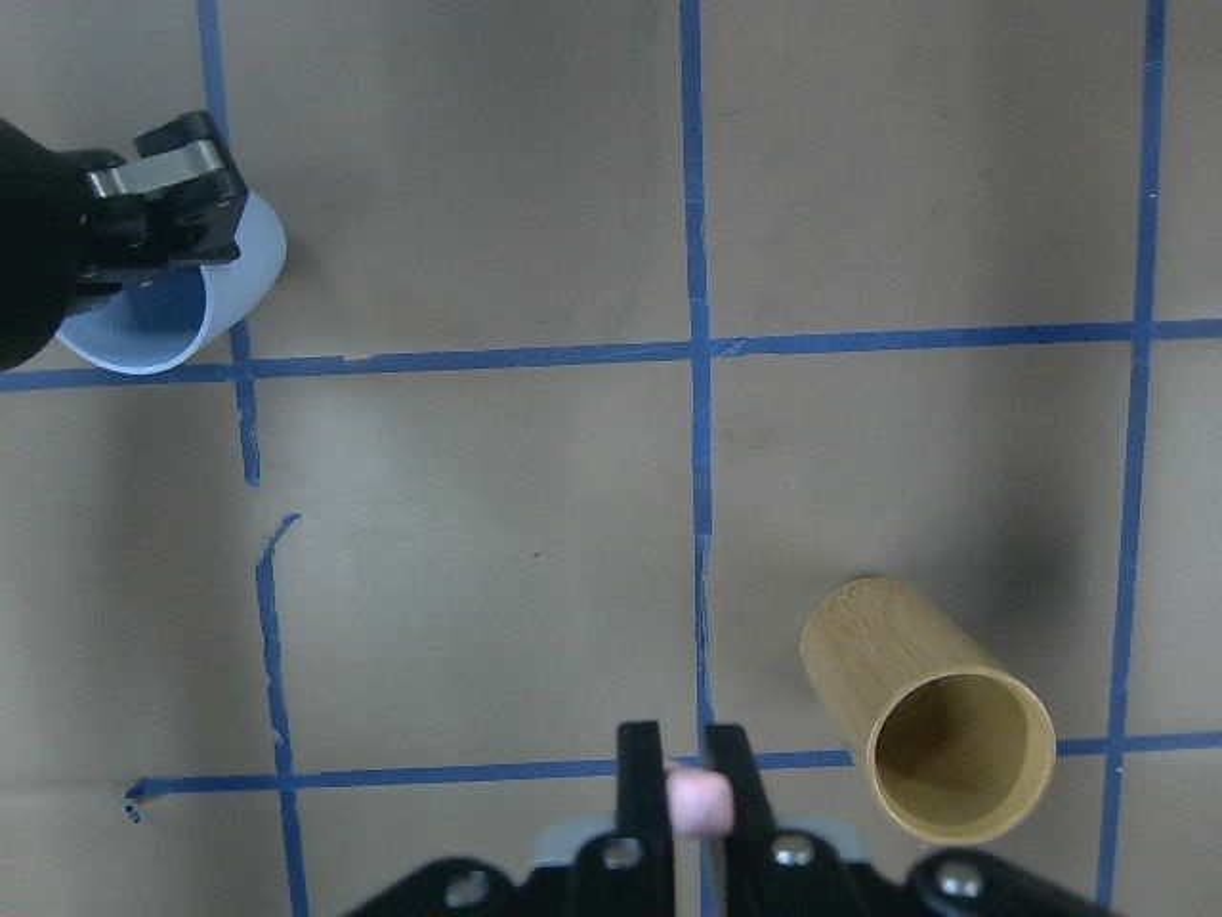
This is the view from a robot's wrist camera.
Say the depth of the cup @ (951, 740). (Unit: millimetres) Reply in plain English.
The depth of the cup @ (951, 740) is 447 mm.
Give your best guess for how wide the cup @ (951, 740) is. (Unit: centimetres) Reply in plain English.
In reality, the cup @ (951, 740) is 7.4 cm wide.
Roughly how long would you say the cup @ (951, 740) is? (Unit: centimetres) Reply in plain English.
The longest measurement of the cup @ (951, 740) is around 14.4 cm.
